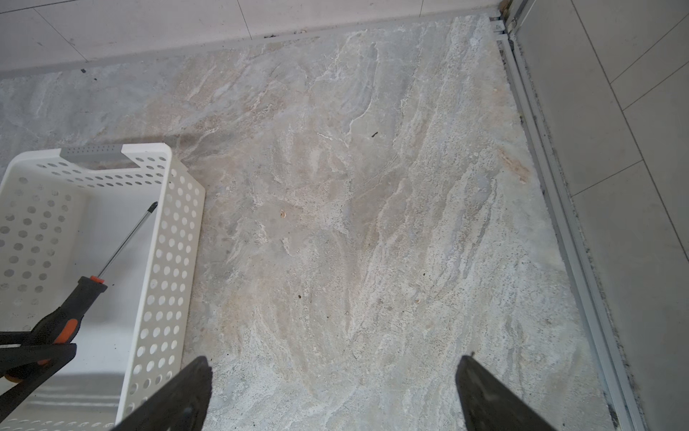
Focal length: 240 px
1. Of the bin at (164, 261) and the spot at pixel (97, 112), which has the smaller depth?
The bin at (164, 261)
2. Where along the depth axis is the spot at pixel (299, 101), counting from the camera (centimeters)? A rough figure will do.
39 centimeters
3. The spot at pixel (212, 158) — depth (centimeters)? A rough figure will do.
37 centimeters
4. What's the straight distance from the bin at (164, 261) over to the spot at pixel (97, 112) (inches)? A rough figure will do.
14 inches
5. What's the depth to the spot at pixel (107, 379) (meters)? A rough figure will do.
0.29 meters
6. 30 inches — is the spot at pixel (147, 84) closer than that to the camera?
Yes
